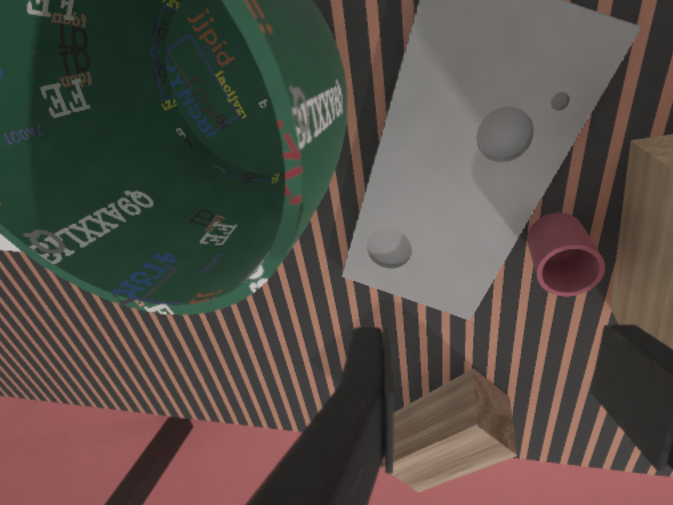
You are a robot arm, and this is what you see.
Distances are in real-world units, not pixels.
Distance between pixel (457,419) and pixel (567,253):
13.2 cm
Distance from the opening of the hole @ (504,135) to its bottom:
0.7 cm
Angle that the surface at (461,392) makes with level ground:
90°
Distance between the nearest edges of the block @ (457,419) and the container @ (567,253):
10.4 cm
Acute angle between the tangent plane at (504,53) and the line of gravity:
90°
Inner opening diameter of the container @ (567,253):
2.6 cm
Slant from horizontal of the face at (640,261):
90°
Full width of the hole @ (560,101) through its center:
0.8 cm
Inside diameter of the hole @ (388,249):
2.8 cm
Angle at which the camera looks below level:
55°
